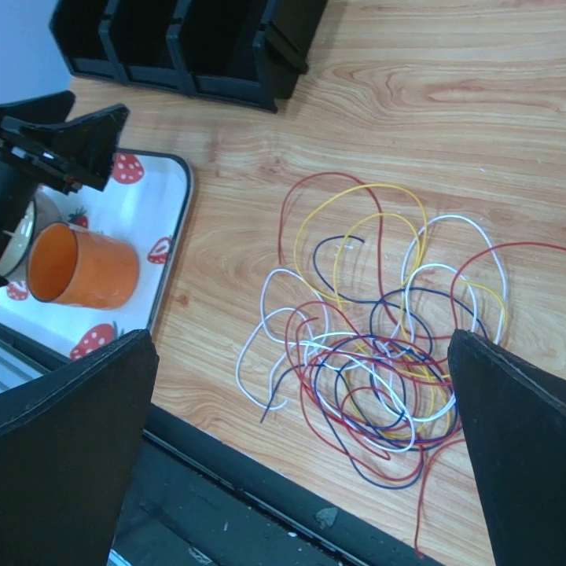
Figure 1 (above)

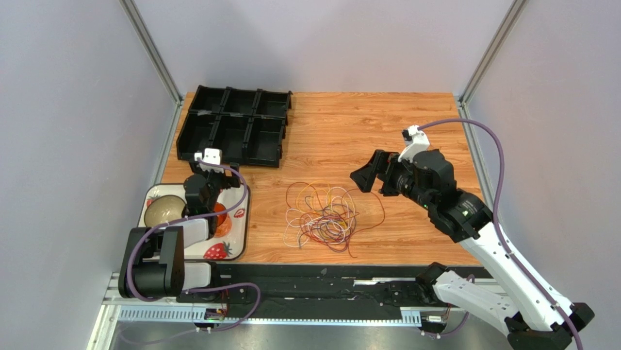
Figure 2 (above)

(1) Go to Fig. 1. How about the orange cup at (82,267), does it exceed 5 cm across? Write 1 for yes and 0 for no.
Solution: 1
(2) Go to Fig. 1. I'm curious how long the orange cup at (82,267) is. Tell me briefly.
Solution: My estimate is 11.8 cm.
